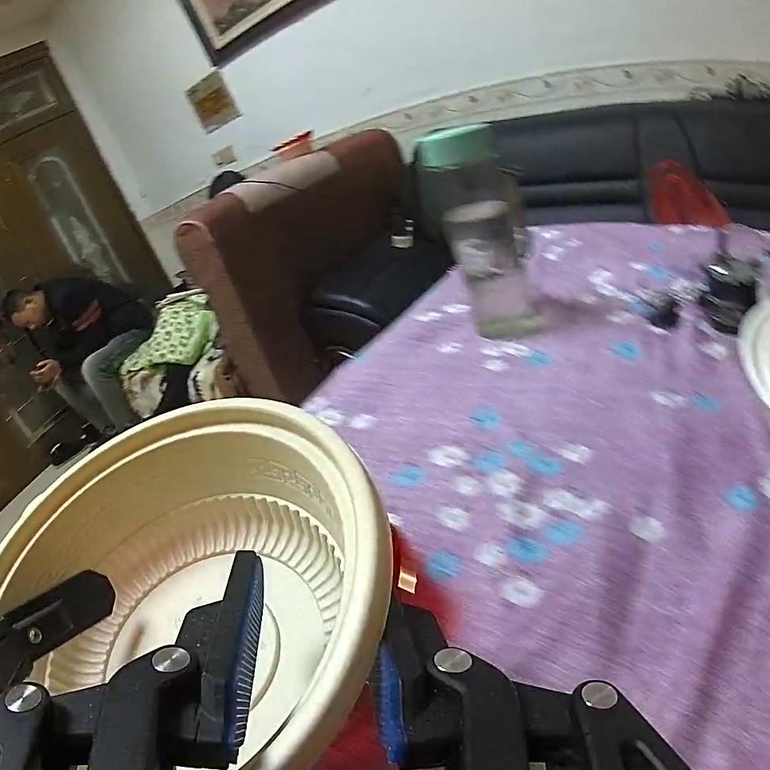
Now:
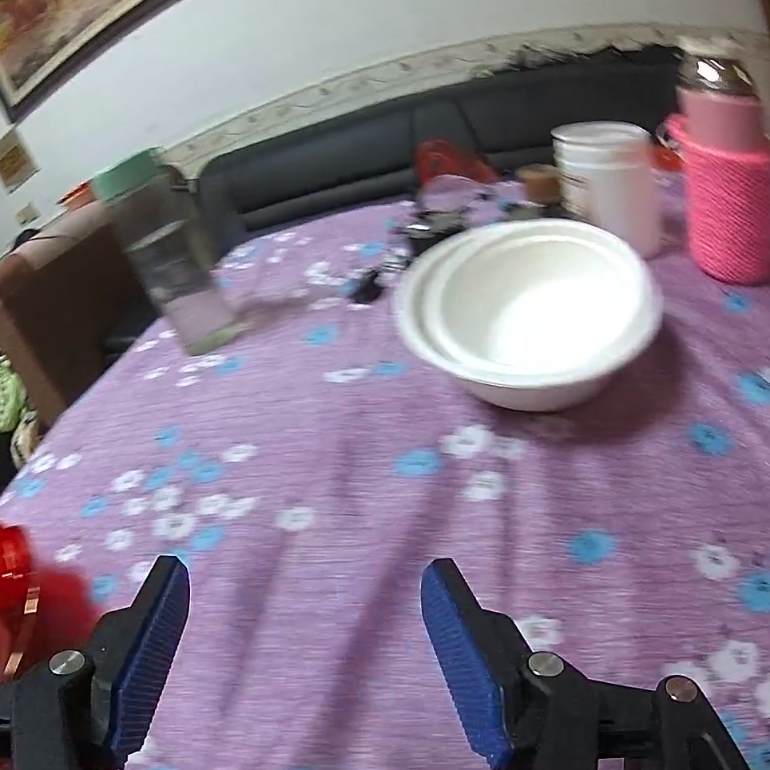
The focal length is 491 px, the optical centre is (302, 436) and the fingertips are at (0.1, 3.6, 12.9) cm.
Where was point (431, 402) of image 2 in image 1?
[746, 444]
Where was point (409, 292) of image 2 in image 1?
[748, 344]
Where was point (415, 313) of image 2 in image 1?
[755, 365]
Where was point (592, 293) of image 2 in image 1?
out of view
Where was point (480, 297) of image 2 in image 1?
out of view
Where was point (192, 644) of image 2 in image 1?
[566, 634]
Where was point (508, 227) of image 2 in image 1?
out of view
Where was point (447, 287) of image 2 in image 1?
out of view
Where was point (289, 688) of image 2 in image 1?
[656, 683]
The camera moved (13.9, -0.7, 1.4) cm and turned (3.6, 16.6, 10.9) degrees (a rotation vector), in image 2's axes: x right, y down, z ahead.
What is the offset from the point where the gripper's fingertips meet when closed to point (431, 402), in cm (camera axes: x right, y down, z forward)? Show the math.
In image 1: (746, 444)
Lens distortion: too large to triangulate
Estimated depth ≈ 28.8 cm
Right of the camera ≈ 7.8 cm
Down from the camera ≈ -2.0 cm
Offset = (right, down, depth) - fingertips = (7.8, -2.0, 28.8) - (0.1, 3.6, 12.9) = (7.7, -5.6, 15.9) cm
Between the fingers? no
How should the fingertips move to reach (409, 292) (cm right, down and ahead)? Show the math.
In image 1: (748, 344)
Lens distortion: too large to triangulate
Estimated depth ≈ 27.8 cm
Right of the camera ≈ 6.3 cm
Down from the camera ≈ -8.6 cm
Offset = (right, down, depth) - fingertips = (6.3, -8.6, 27.8) - (0.1, 3.6, 12.9) = (6.2, -12.2, 14.9) cm
Between the fingers? no
